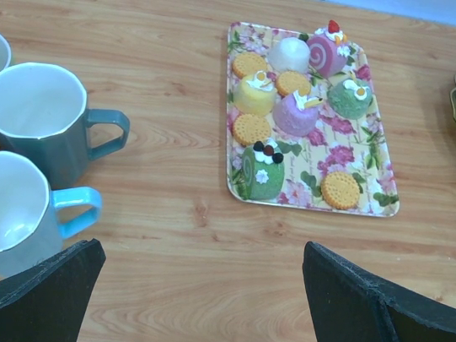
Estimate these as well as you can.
If the picture were flipped upside down, would the white cake at pixel (290, 54) be above the purple cake at pixel (295, 113)?
No.
With the camera held level facing north, which way from centre lies the floral tray at pixel (345, 147), west or east?
East.
Calling sorted(objects, key=lambda o: o.y) on pixel coordinates with y pointing down, which is last, the purple cake at pixel (295, 113) or the white cake at pixel (290, 54)?
The purple cake.
